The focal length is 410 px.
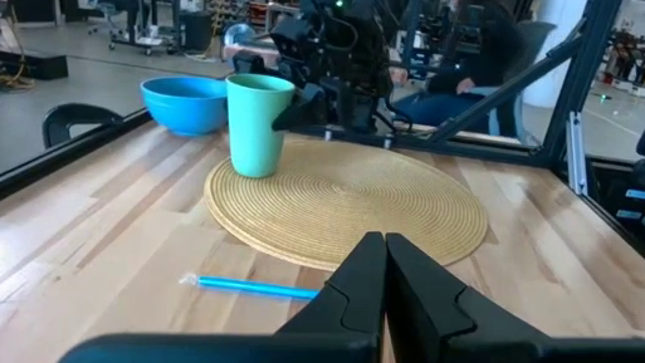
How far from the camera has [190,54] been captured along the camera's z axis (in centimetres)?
473.7

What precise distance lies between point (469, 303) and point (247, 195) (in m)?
0.465

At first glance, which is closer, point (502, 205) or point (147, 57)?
point (502, 205)

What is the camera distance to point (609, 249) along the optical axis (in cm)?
48.2

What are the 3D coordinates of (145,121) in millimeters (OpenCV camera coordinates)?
(-308, -105, 735)

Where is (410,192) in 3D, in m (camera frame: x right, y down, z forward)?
(0.127, 0.016, 0.578)

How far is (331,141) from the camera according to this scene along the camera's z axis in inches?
29.65

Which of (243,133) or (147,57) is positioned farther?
(147,57)

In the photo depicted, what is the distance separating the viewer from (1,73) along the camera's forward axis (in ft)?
12.879

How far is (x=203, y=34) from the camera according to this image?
4.686 metres

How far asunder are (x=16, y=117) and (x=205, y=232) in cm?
360.1

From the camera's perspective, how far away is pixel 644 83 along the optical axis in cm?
367.8

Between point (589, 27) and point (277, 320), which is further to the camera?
point (589, 27)

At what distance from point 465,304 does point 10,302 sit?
0.371m

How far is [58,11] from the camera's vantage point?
4691mm

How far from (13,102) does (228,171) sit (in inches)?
153.97

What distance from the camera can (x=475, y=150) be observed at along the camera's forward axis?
2.456 ft

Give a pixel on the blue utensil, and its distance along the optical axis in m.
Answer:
(255, 288), 0.358 m
